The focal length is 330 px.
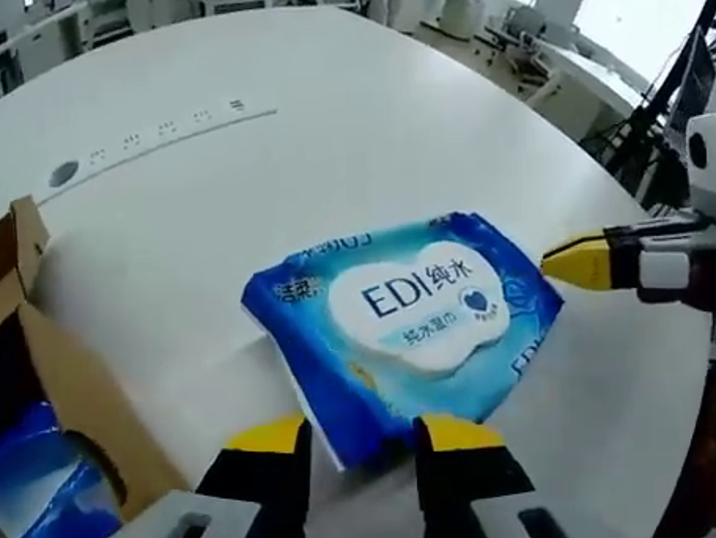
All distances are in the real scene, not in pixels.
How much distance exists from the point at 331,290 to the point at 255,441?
0.083m

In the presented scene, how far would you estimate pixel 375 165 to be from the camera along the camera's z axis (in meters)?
0.301

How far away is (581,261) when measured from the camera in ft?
0.551

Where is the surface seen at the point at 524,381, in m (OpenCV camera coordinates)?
(0.114, 0.077, 0.198)

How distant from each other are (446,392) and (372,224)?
0.152 metres

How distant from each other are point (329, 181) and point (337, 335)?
0.172 meters

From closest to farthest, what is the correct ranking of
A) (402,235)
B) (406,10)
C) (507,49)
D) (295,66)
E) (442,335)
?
(442,335) < (402,235) < (295,66) < (406,10) < (507,49)

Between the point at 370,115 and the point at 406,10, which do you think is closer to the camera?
the point at 370,115

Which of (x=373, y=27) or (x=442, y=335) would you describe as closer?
(x=442, y=335)

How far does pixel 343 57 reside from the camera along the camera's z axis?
0.469 metres

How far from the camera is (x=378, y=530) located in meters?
0.135

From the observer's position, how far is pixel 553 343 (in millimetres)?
219

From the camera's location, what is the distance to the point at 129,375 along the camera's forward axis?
158 millimetres

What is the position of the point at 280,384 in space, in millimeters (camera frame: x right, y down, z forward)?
(-44, 65, 176)

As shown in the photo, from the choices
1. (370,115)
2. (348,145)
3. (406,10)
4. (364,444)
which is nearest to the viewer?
(364,444)

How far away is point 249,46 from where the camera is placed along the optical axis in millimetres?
465

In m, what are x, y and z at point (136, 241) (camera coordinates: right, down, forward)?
(-0.169, -0.021, 0.211)

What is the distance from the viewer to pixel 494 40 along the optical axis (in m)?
3.195

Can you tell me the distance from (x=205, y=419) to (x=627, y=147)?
859 millimetres

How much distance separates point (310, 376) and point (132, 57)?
2.223ft

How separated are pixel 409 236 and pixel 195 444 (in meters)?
0.172

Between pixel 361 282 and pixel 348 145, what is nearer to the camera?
pixel 361 282

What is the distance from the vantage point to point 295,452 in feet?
0.270
